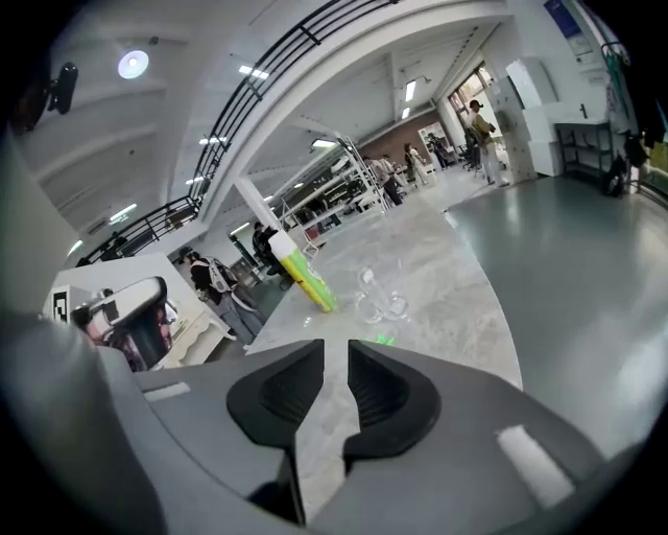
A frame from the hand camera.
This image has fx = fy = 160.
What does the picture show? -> A gripper's dark jaws point at a table holding a green and yellow container and some clear items, in a large room with people in the background.
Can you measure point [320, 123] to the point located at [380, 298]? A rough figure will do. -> It's about 4239 mm.
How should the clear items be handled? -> Grip them gently, since they may crack or slip.
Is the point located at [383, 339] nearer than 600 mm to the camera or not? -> yes
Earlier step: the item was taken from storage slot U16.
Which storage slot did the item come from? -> Slot U16
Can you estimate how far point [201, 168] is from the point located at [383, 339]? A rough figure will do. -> It comes to 5257 mm.
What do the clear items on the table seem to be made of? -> Clear plastic or glass
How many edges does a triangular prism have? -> Nine edges
